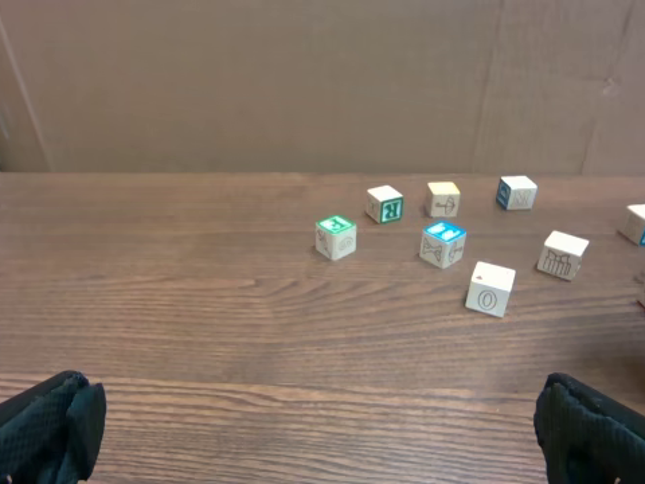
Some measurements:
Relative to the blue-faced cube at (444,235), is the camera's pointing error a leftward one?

Yes

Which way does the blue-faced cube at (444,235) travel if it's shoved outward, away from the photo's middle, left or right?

Right

